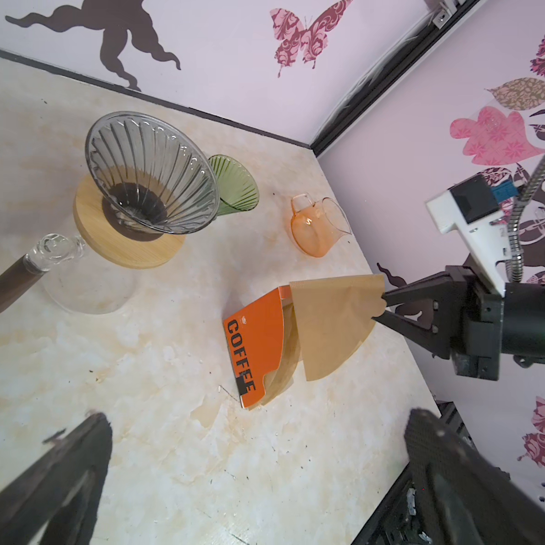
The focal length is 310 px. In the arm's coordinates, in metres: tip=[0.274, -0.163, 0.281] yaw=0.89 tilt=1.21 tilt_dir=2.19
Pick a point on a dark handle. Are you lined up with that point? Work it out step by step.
Dark handle: at (19, 278)
Spot straight below the gripper: (77, 484)
Error right in the picture ≈ -0.098 m
Error up in the picture ≈ 0.120 m
Picture right, in the arm's axes = (cos(yaw), sin(yaw)) = (cos(0.89), sin(0.89)) = (0.629, 0.777)
Picture up, in the arm's axes = (-sin(yaw), cos(yaw)) = (-0.777, 0.629)
Move = error right × picture right + error up × picture up = -0.098 × (0.629, 0.777) + 0.120 × (-0.777, 0.629) = (-0.155, -0.001) m
Target = tip + move = (0.274, -0.163) + (-0.155, -0.001) = (0.119, -0.164) m
Length of the move = √((-0.155)² + (-0.001)²) = 0.155 m
Lined up (within 0.02 m)? 0.155 ≥ 0.02, so no
